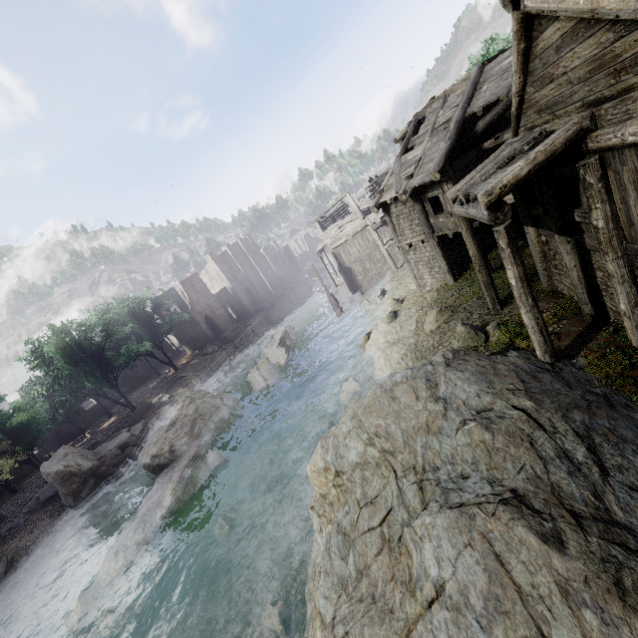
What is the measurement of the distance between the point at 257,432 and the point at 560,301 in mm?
17948

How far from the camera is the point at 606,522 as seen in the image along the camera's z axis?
4.57 m

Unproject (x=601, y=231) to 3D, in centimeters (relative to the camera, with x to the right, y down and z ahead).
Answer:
(632, -195, 713)

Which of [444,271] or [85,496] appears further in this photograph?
[85,496]

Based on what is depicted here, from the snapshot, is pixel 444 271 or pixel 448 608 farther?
pixel 444 271

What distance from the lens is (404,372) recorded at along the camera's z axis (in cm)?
925

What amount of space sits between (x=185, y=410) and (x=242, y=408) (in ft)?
13.8

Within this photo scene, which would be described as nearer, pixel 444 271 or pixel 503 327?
pixel 503 327

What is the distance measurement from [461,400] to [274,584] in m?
9.00

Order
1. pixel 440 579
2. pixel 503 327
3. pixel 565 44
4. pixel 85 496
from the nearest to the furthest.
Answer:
1. pixel 440 579
2. pixel 565 44
3. pixel 503 327
4. pixel 85 496

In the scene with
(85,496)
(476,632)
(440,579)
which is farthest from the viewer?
(85,496)

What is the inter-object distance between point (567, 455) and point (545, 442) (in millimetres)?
361

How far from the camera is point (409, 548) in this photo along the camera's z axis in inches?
216

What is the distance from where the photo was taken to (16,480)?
35125mm

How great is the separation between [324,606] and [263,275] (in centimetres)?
5957

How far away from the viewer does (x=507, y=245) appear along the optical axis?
761cm

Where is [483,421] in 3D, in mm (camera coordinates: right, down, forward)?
(3428, 2123, 6629)

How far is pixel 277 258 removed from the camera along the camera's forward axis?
230 ft

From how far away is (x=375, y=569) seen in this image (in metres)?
5.95

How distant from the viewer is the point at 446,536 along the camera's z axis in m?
5.06

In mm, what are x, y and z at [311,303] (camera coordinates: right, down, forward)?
(-1102, -2277, 47000)

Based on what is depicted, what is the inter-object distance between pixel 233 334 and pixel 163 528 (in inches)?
1307

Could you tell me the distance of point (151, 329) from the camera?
41062mm
